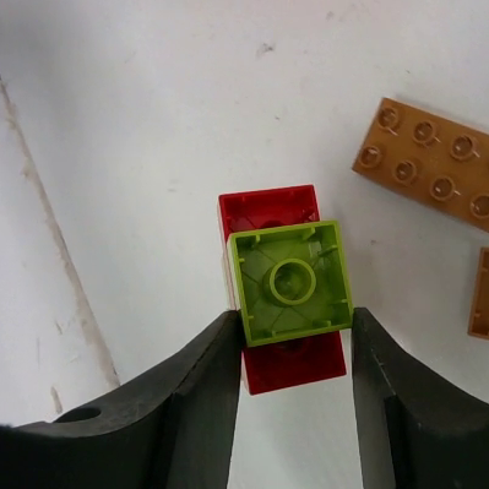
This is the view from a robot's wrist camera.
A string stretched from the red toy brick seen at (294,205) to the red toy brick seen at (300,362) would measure 5cm.
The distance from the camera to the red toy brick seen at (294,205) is 16cm.
